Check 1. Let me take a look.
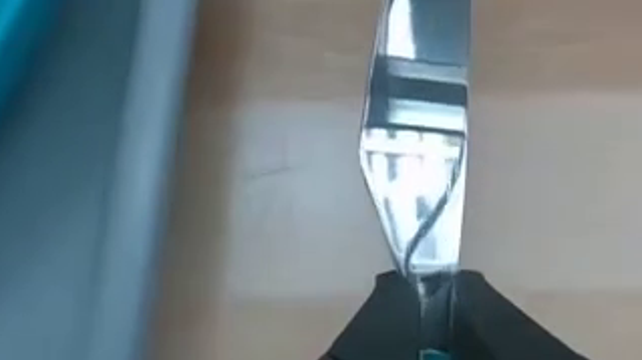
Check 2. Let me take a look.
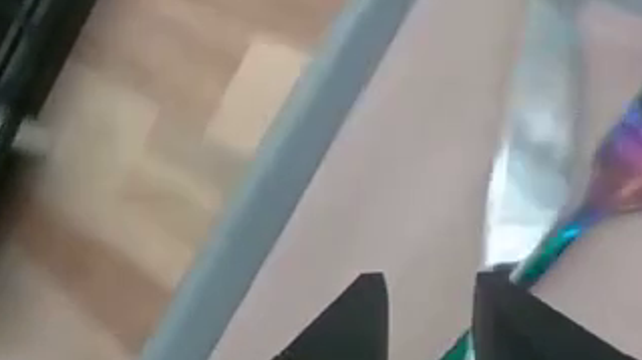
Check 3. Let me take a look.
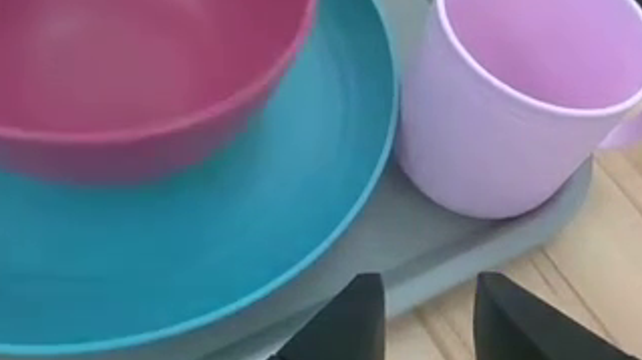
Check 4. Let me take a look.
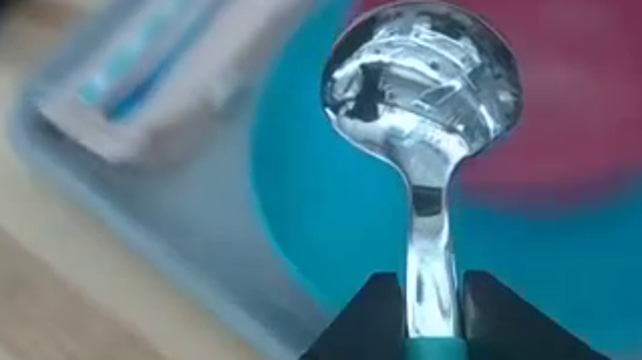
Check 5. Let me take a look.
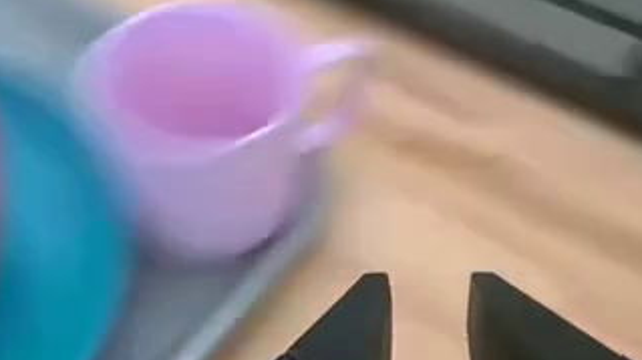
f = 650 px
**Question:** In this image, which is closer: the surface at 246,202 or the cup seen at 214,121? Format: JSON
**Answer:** {"value": "surface at 246,202"}

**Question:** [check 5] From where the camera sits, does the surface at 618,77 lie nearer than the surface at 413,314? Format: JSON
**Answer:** {"value": false}

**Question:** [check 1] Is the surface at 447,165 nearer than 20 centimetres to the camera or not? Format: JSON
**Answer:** {"value": true}

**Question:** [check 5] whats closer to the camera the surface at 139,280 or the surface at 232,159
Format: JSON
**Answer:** {"value": "surface at 232,159"}

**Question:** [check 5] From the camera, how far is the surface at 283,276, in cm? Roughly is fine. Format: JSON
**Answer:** {"value_cm": 31}

